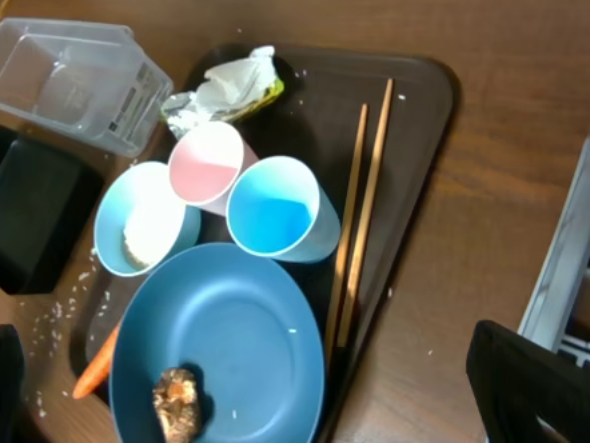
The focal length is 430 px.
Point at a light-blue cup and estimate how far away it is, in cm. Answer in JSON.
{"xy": [280, 214], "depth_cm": 37.0}
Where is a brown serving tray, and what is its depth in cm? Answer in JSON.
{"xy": [303, 127], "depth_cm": 42.8}
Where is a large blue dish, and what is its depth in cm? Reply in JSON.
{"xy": [218, 320], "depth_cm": 40.1}
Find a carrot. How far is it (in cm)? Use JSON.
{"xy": [96, 371], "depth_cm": 42.1}
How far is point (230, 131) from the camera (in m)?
0.362
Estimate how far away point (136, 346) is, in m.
0.401
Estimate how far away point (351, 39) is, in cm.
44.0
